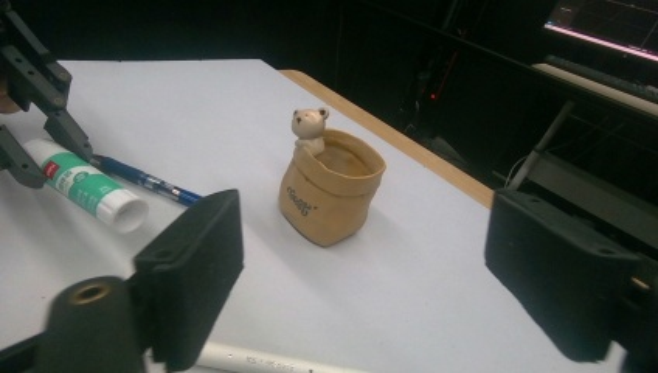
Prompt: Set the gripper width for the cup near (332, 193): how wide is it in millimetres? No need to be exact. Digits only.
Response: 79

Prompt: What's the distance from my viewpoint to the cup near (332, 193) in millimetres? No need to be exact. Digits only.
Response: 261

